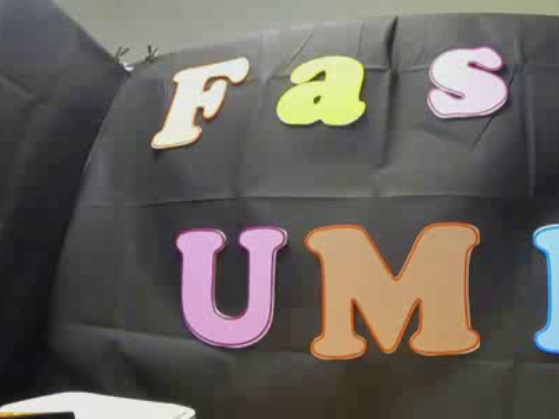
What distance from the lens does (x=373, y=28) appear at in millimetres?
1213

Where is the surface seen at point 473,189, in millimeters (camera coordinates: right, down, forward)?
(391, -59, 881)

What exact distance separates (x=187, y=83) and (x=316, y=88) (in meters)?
0.462

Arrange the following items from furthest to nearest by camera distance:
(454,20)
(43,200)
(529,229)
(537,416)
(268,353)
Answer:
(43,200), (454,20), (268,353), (529,229), (537,416)

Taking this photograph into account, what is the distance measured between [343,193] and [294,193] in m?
0.119

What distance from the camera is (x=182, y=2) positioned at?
1985 mm

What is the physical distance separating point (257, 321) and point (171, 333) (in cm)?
25.0

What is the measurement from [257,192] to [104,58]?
95.1cm

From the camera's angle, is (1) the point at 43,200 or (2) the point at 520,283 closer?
(2) the point at 520,283

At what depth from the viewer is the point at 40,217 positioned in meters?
1.284

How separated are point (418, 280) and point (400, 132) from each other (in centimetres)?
39.5

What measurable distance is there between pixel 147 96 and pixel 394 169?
0.922m

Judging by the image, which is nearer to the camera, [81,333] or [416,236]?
[416,236]

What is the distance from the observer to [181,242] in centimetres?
116.0

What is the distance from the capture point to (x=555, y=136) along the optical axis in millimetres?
847

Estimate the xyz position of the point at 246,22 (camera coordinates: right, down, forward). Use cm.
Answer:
(-18.9, -86.9, 174.2)

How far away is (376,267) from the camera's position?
908 mm

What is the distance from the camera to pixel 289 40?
4.344 ft

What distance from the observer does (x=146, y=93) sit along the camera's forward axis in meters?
1.476

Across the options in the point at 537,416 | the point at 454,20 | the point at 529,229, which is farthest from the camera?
the point at 454,20

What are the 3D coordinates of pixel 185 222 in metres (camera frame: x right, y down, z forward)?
(-0.245, 0.028, 1.178)

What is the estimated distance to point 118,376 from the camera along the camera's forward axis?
1103 millimetres
